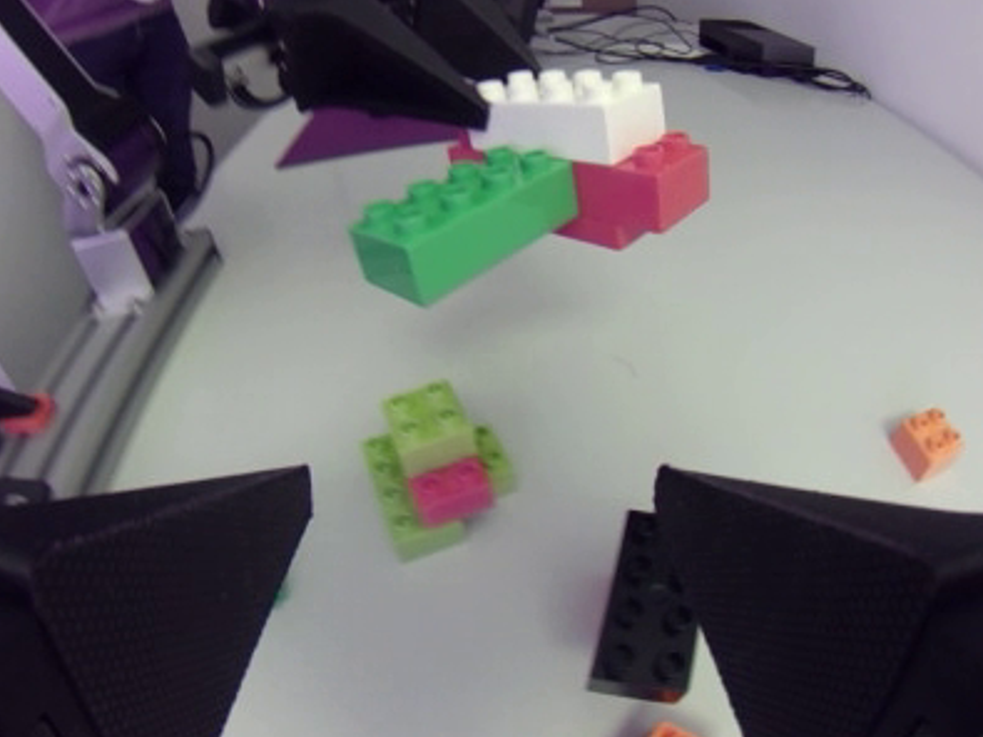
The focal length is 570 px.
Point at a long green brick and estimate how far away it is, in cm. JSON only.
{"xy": [426, 422], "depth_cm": 22.9}
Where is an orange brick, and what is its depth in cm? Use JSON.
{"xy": [924, 439], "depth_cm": 23.0}
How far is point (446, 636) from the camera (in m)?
0.211
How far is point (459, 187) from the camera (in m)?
0.154
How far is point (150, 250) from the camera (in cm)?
36.9
